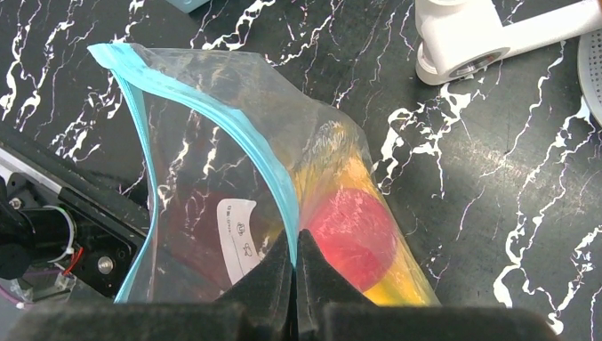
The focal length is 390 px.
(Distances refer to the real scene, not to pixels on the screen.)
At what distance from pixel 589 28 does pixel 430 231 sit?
8.06 inches

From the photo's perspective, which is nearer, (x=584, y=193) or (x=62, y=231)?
(x=584, y=193)

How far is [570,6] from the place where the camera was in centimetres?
30.8

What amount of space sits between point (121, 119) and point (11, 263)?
0.599 feet

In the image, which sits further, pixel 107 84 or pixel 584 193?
pixel 107 84

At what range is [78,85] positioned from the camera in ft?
1.505

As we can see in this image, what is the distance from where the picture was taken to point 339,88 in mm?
378

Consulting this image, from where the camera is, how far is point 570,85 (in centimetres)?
32.6

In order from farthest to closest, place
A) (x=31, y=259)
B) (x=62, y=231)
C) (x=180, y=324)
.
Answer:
(x=62, y=231), (x=31, y=259), (x=180, y=324)

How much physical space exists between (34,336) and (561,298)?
0.390 m

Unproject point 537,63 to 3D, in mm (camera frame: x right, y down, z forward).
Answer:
(203, -92, 334)

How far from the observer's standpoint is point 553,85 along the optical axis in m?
0.330

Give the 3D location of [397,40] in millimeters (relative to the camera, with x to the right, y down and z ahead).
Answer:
(90, -121, 365)

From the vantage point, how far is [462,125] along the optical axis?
1.139ft

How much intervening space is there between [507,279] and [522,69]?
0.601 ft

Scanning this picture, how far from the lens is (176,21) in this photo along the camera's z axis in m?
0.427

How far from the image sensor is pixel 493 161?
1.113 ft

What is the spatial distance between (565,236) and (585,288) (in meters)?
0.046

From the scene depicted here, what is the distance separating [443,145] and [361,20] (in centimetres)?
14.2

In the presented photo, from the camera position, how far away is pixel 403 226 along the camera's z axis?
35.7cm

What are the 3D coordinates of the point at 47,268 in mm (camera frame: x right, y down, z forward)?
(-295, 114, 438)

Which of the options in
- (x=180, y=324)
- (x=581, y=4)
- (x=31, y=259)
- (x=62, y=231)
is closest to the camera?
(x=180, y=324)
